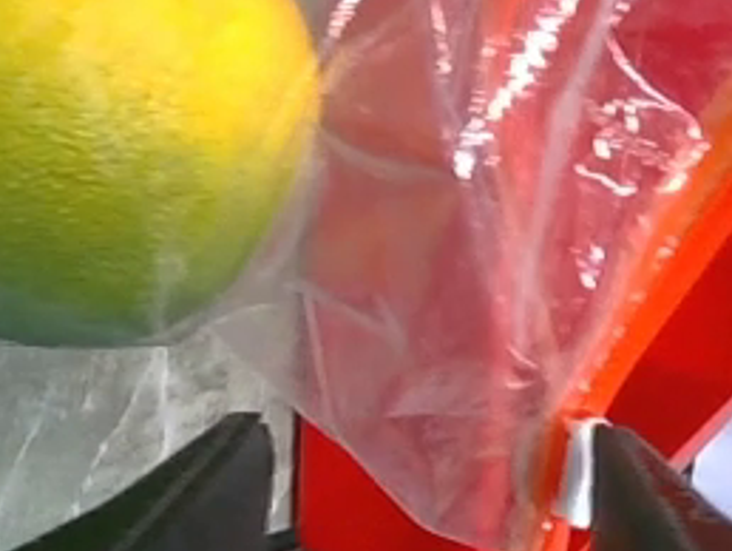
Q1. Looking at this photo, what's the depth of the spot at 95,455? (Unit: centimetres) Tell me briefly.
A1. Roughly 28.8 cm.

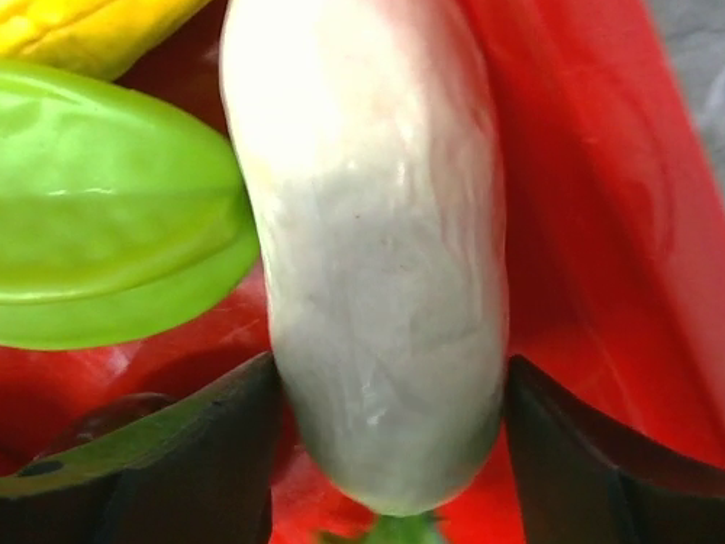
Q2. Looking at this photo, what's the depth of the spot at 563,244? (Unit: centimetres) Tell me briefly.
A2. Roughly 15.3 cm.

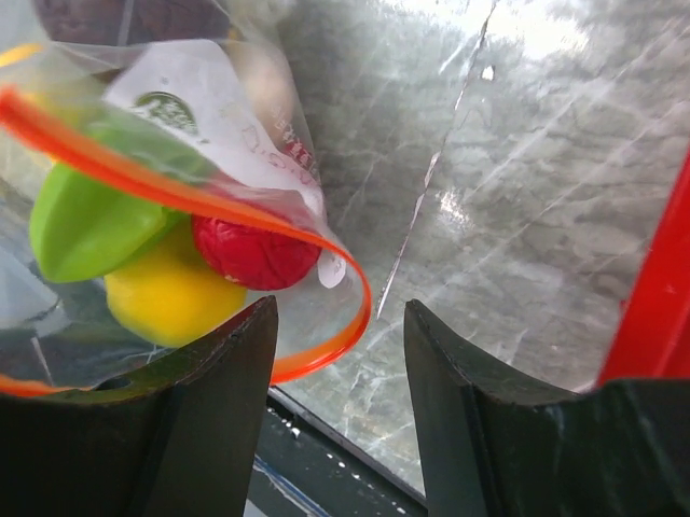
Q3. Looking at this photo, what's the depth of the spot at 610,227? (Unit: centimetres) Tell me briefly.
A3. Roughly 18.3 cm.

